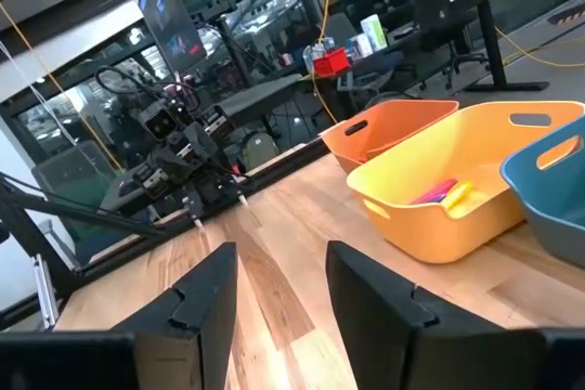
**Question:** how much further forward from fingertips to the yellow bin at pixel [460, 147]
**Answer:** approximately 33.8 cm

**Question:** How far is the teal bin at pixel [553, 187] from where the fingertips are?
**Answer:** approximately 32.2 cm

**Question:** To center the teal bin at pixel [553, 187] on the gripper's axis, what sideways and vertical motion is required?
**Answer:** 25.3 cm right and 4.6 cm down

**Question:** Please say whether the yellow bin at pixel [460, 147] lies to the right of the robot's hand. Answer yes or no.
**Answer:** yes

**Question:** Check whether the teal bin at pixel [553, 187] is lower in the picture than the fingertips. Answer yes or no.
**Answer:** no

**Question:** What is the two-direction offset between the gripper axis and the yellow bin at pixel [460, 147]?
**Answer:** 25.3 cm right and 4.4 cm down

